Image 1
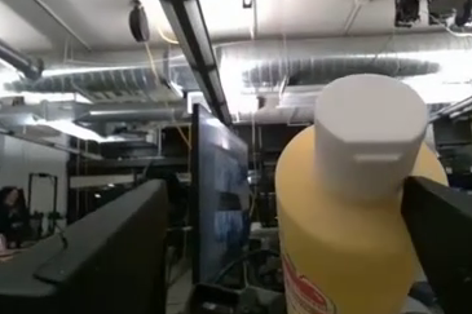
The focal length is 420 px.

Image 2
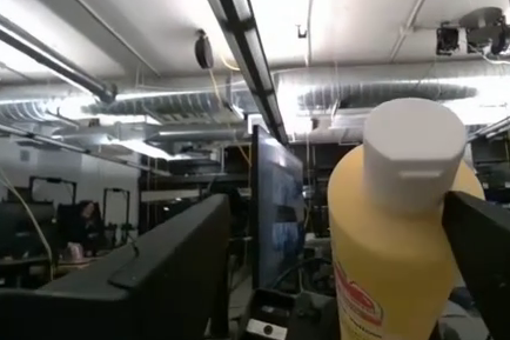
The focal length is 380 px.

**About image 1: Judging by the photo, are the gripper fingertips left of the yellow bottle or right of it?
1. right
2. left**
2

